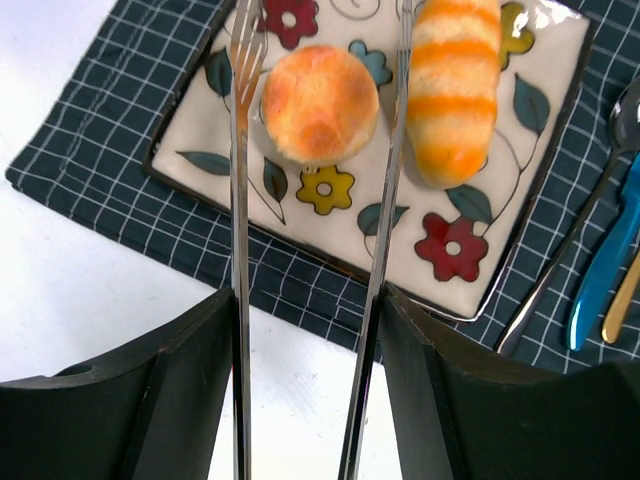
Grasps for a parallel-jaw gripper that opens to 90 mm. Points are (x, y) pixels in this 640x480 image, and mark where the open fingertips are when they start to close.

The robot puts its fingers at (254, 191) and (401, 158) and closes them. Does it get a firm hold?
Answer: No

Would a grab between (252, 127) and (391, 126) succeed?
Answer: Yes

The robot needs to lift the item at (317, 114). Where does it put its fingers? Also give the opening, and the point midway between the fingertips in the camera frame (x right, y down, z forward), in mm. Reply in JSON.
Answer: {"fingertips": [[249, 132], [395, 114]], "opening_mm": 86, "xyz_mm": [0, -69, 229]}

